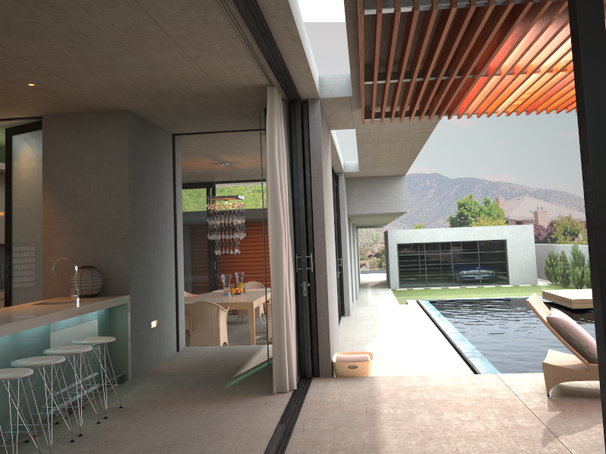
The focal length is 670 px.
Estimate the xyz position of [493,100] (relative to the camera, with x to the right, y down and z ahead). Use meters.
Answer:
(1.95, -1.29, 6.79)

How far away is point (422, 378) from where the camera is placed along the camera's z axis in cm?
694

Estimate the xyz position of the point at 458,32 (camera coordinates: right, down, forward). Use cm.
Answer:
(105, -132, 447)

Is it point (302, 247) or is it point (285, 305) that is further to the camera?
point (302, 247)

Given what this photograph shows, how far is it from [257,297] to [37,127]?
5.11 meters

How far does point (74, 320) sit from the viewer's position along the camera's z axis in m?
6.37

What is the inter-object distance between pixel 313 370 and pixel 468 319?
7470 mm

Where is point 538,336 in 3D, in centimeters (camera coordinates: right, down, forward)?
(391, 181, 1139)

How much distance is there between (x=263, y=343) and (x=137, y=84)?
6.31 metres

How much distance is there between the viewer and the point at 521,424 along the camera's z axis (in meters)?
5.18

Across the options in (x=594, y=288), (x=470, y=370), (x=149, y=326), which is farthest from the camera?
(x=470, y=370)

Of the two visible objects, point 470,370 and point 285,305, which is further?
point 470,370

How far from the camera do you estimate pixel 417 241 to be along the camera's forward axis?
32.3 metres

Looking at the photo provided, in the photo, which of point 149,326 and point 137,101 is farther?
point 149,326

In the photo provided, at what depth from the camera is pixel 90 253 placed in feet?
24.4

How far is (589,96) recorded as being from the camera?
308 centimetres

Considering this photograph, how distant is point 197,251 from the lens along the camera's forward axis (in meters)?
16.5

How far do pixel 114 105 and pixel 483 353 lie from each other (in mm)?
6304

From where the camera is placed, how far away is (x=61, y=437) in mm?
5208

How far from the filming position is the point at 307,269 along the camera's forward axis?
7.08 m

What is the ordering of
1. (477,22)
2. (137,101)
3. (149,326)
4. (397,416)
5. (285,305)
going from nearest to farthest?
(477,22), (397,416), (285,305), (137,101), (149,326)

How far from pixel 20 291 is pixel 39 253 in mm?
589

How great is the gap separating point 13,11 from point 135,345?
4.26 metres
